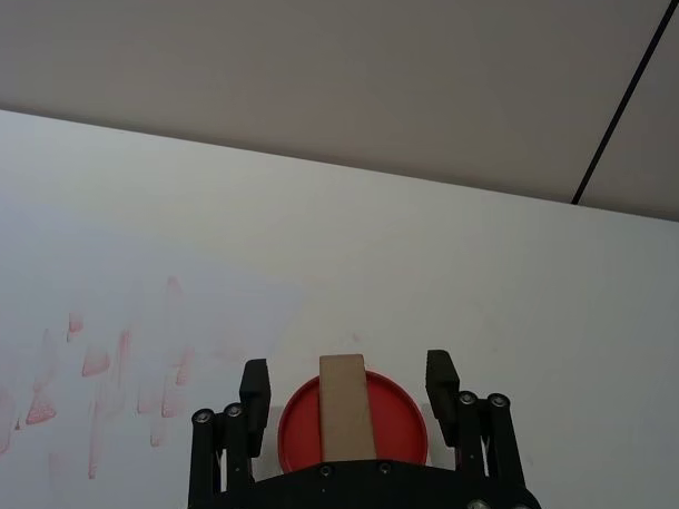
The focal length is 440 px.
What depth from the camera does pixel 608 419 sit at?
0.720 feet

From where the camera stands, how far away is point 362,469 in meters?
0.111

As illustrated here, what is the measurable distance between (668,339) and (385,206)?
0.193 meters

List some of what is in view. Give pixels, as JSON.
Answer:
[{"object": "small stamp", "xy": [346, 404]}]

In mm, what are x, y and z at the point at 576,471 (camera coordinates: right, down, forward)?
(109, 100, 200)

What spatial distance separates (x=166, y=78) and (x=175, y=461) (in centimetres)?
29.8

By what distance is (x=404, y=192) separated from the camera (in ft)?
1.114

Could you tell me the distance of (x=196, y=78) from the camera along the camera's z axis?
352 millimetres

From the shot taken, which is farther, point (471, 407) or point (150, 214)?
point (150, 214)

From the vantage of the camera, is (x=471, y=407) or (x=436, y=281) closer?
(x=471, y=407)

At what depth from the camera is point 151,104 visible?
1.244 ft

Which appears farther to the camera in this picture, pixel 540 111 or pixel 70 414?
pixel 540 111

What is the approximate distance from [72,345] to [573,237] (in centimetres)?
32.5

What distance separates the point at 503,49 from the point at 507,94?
0.100ft

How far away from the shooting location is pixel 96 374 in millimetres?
219

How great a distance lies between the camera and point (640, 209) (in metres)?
0.337

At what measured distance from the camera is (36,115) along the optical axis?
418 millimetres

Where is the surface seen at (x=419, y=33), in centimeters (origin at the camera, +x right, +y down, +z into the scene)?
(5.3, -14.6, 28.9)
